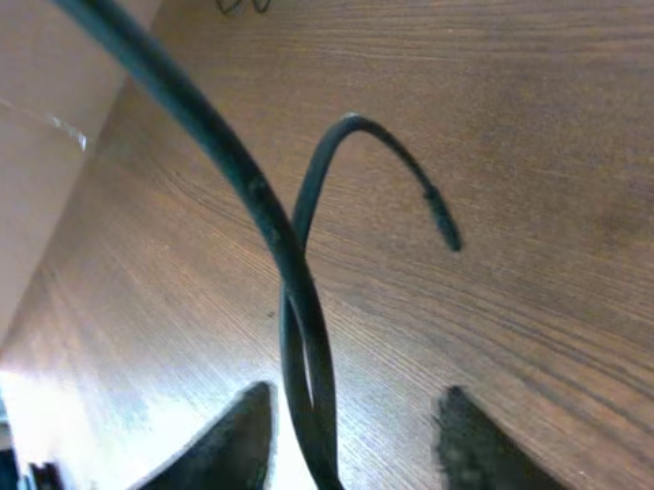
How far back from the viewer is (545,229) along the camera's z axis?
0.677 feet

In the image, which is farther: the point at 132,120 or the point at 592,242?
the point at 132,120

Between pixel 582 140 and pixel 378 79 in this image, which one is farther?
pixel 378 79

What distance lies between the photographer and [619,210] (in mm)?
186

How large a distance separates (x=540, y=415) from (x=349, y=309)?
125mm

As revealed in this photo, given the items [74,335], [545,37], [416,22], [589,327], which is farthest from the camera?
[74,335]

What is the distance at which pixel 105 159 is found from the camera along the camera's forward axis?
2.271ft

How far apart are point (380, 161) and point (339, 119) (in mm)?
64

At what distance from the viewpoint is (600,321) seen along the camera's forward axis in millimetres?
179

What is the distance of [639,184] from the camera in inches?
7.21

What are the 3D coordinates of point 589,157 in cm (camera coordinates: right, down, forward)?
(12.6, -4.2, 20.2)

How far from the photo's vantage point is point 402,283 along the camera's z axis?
0.255m

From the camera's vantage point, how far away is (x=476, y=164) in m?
0.244

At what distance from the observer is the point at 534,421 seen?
0.607ft

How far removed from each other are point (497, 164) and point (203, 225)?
28.8 centimetres

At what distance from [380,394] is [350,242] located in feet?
0.323

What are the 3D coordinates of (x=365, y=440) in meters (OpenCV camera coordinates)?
(0.022, 0.107, 0.241)

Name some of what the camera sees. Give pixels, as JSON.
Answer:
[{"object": "cable", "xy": [294, 306]}]
